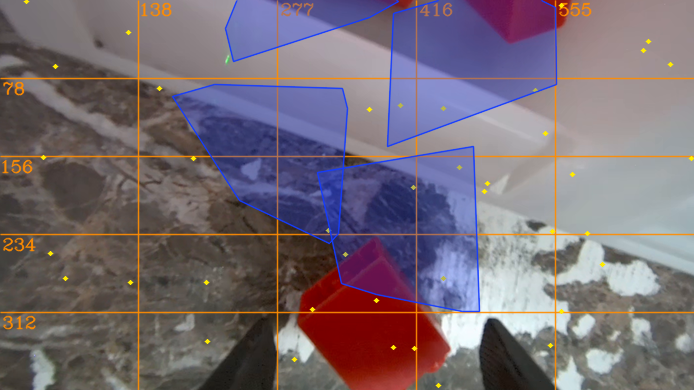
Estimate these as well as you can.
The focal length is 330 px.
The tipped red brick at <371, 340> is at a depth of 100 millimetres.
